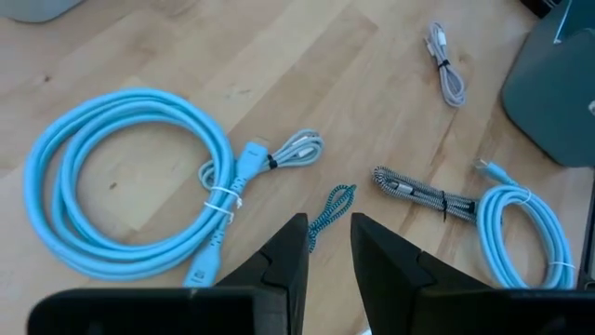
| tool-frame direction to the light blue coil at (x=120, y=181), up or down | down |
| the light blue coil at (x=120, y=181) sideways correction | 15.1 centimetres left |
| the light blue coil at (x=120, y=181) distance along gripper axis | 11.9 centimetres |
